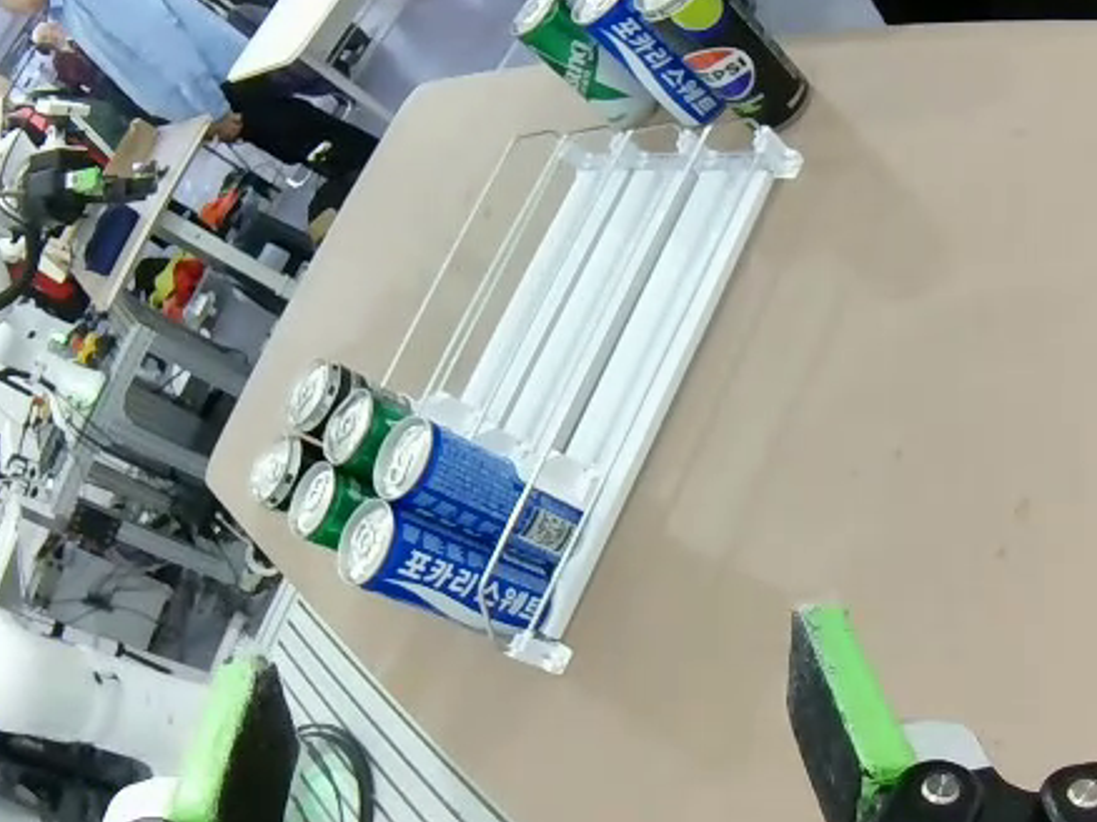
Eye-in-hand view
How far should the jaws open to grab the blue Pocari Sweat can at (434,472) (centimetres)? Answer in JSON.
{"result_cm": 5.0}
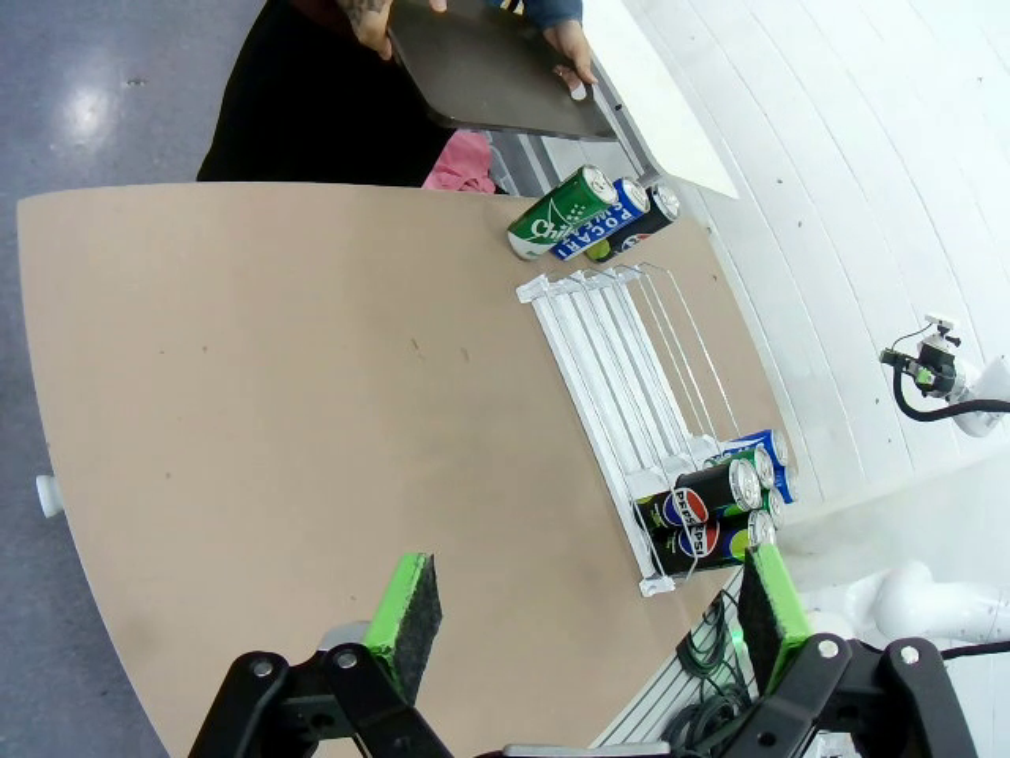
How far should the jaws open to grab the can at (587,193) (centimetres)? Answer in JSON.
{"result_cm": 4.5}
